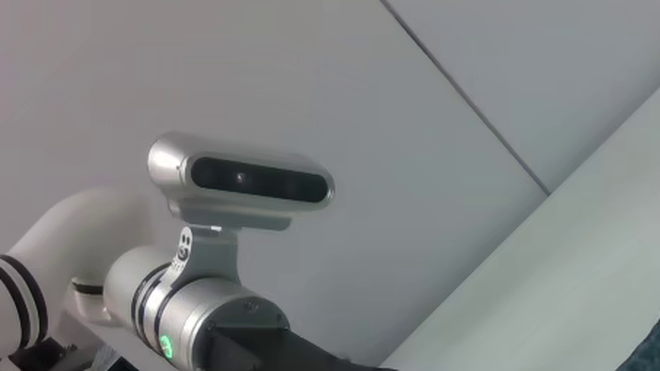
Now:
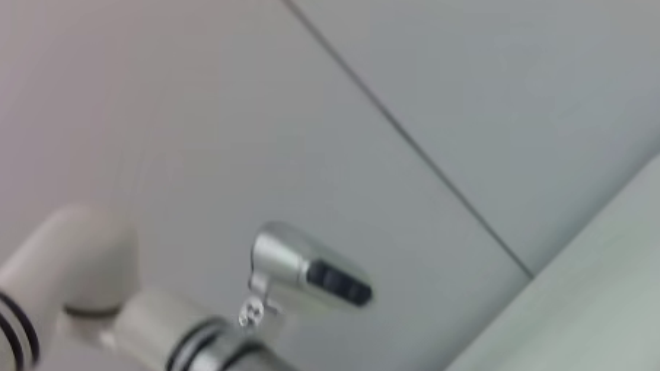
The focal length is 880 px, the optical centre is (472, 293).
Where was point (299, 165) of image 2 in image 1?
[313, 71]
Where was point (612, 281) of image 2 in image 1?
[633, 193]
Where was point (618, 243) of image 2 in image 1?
[639, 156]
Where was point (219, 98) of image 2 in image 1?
out of view
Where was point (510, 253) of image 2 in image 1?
[527, 168]
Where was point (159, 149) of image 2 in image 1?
[170, 52]
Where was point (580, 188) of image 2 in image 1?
[600, 101]
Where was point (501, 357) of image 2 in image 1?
[518, 271]
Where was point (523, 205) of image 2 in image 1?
[542, 119]
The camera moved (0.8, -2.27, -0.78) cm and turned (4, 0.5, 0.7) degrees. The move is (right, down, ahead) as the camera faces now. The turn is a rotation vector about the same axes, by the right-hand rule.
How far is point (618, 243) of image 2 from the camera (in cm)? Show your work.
Same point in image 1: (639, 156)
Lens distortion: small
With the camera's turn undone = (639, 156) rotated by (-4, -0.5, -0.7) degrees = (628, 217)
Shift in y = 217 − 243 = -26 px
Pixels from centre = 217 − 293 = -76 px
Depth = (focal length × move down − pixels from centre × move ahead) / shift = (880 × (-2.27) − (-76) × (-0.78)) / (-26) = (-1997.6 − 59.28) / (-26) = -2056.88 / (-26) = 79.1 cm
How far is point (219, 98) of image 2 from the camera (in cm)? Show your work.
Same point in image 1: out of view, so can't triangulate
Estimated depth ≈ 79.0 cm
